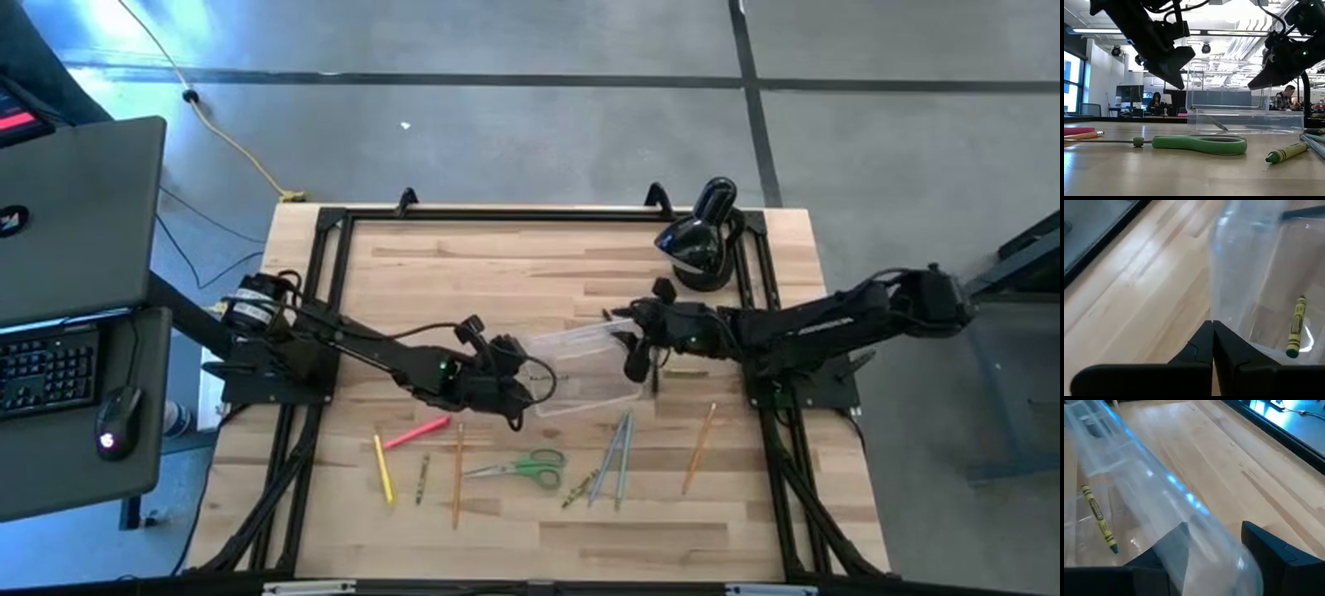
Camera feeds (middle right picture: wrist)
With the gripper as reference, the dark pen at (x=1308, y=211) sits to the right.
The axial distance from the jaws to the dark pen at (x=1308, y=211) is 7.1 inches.
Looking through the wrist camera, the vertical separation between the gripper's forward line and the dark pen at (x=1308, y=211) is 3.5 inches up.
